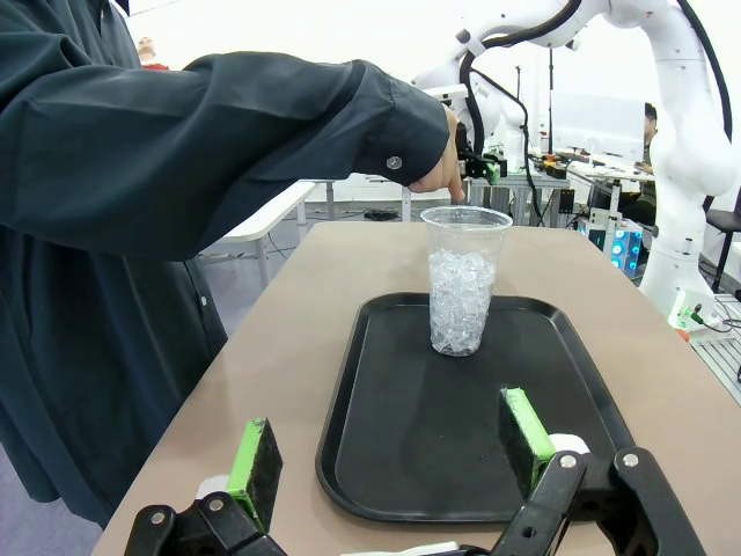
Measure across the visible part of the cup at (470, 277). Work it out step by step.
True size: about 15.8 cm
Opposite edges: (465, 206), (476, 350)
Size in the image = sqrt((476 - 465)^2 + (350 - 206)^2) = 144 px
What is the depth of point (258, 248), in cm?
106.0
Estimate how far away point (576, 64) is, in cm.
301.7
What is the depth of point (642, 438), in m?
0.313
